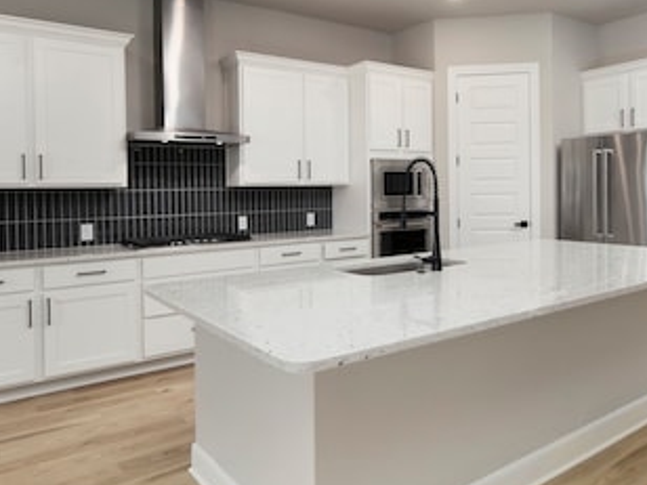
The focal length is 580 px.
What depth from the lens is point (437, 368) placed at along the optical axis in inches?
79.4

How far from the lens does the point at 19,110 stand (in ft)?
11.9

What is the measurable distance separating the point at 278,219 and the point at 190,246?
46.0 inches

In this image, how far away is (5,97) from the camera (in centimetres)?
357

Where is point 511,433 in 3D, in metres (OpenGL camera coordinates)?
(0.75, -0.75, -2.26)

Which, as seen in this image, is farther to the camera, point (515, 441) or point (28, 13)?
point (28, 13)

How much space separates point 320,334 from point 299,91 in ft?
11.5

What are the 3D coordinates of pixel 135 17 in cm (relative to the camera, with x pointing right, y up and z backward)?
(-138, 168, -435)

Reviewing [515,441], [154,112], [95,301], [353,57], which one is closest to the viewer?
[515,441]

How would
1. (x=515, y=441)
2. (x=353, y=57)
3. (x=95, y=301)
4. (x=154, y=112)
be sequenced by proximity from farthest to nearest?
(x=353, y=57) > (x=154, y=112) > (x=95, y=301) > (x=515, y=441)

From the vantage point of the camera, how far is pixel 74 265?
3.64m

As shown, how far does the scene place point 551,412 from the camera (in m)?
2.41

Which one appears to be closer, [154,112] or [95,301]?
[95,301]

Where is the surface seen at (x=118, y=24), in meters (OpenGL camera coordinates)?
(-1.48, 1.61, -4.29)

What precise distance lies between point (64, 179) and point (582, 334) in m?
3.19

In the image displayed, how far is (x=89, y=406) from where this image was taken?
3.47 meters

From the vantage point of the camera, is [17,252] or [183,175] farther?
[183,175]

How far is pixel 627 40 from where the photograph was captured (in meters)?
5.09

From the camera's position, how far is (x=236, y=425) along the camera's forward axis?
2213 mm

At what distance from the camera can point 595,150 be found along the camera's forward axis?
185 inches

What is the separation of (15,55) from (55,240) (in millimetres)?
1230

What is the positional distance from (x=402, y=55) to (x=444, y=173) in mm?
1308

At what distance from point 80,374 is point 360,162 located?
2613 millimetres
